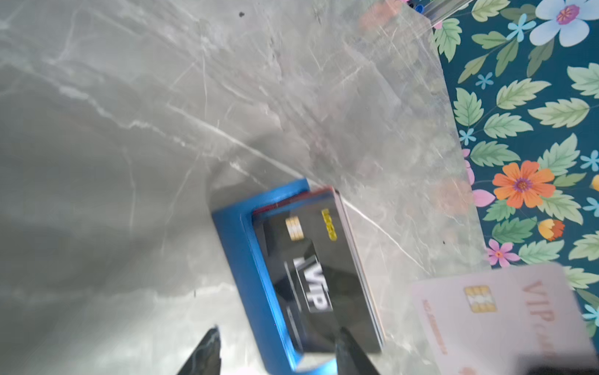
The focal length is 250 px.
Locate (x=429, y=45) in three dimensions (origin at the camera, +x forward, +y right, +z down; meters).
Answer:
(0.495, 0.243, -0.250)

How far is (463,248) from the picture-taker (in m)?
0.43

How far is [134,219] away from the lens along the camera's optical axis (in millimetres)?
120

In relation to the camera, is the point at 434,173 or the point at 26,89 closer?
the point at 26,89

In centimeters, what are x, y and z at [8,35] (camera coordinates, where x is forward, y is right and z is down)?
(10.2, -12.6, -6.2)

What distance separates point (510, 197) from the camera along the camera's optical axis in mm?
525

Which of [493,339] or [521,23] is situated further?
[521,23]

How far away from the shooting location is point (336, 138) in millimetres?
246

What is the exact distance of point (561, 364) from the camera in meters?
0.09

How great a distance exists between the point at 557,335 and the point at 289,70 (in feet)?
0.71

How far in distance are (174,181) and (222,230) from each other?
0.124 feet

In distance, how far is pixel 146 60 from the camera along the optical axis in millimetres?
139

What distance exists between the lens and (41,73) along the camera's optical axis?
0.11 meters

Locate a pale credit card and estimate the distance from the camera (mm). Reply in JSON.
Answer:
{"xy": [507, 334], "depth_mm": 102}

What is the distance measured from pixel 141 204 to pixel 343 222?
0.10m

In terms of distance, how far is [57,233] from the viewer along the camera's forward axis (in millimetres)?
100

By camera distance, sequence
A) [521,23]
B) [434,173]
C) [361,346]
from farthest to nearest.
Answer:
[521,23] → [434,173] → [361,346]

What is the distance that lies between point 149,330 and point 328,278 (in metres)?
0.09
